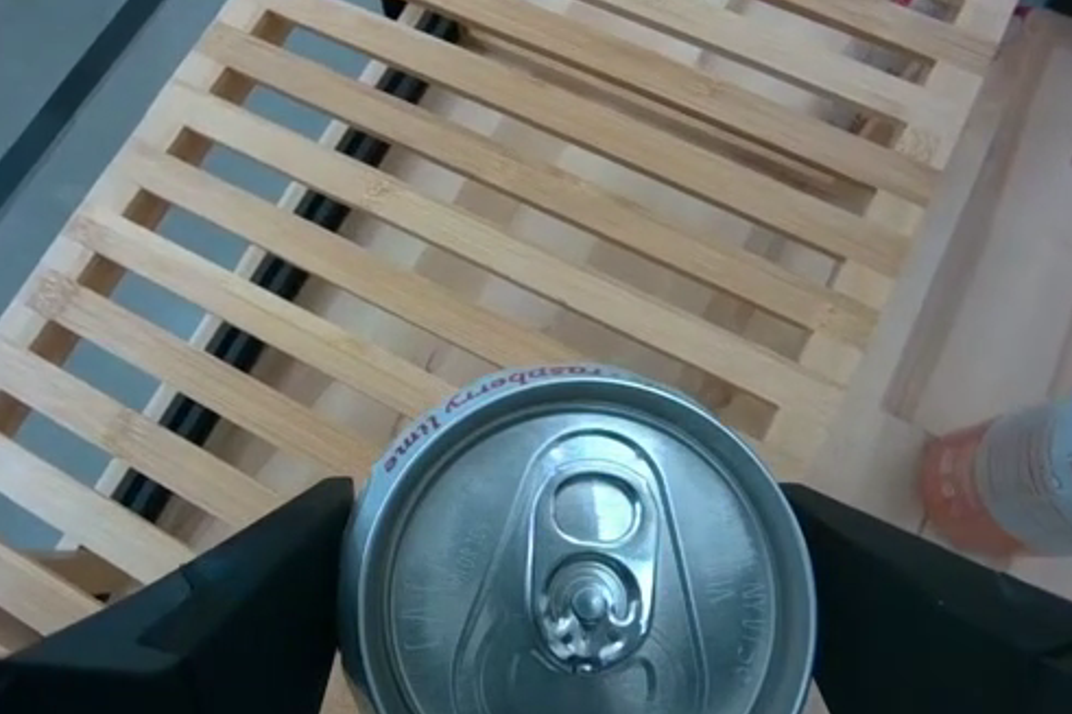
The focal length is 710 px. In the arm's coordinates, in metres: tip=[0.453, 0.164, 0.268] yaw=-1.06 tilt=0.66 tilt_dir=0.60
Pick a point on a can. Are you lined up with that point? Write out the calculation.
Can: at (584, 568)
Going straight down, the gripper lands at: (565, 512)
Offset right in the image ≈ 0.001 m
Offset up in the image ≈ -0.010 m
Image right, in the arm's axes = (cos(yaw), sin(yaw)) = (cos(-1.06), sin(-1.06)) = (0.489, -0.872)
Image up, in the arm's axes = (-sin(yaw), cos(yaw)) = (0.872, 0.489)
Move = offset right · image right + offset up · image up = 0.001 · (0.489, -0.872) + (-0.010) · (0.872, 0.489) = (-0.008, -0.006) m
Target = tip + move = (0.453, 0.164) + (-0.008, -0.006) = (0.445, 0.158) m
Length of the move = √((-0.008)² + (-0.006)²) = 0.010 m
Lined up (within 0.02 m)? 0.010 < 0.02, so yes
